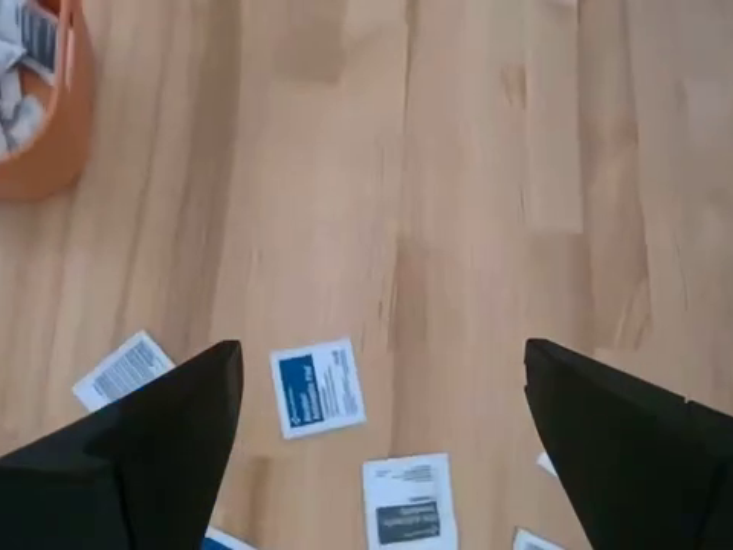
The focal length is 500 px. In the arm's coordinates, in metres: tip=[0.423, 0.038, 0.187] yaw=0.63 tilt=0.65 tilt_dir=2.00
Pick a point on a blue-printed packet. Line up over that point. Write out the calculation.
Blue-printed packet: at (315, 387)
Where the gripper would land: (314, 403)
Offset right in the picture: about 0.001 m
Offset up in the picture: about 0.009 m
Picture right, in the arm's axes = (cos(yaw), sin(yaw)) = (cos(0.63), sin(0.63)) = (0.808, 0.589)
Picture up, in the arm's axes = (-sin(yaw), cos(yaw)) = (-0.589, 0.808)
Move = offset right * picture right + offset up * picture up = 0.001 * (0.808, 0.589) + 0.009 * (-0.589, 0.808) = (-0.004, 0.008) m
Target = tip + move = (0.423, 0.038) + (-0.004, 0.008) = (0.419, 0.046) m
Length of the move = sqrt((-0.004)^2 + 0.008^2) = 0.009 m
Already lined up (within 0.02 m)? 0.009 < 0.02, so yes
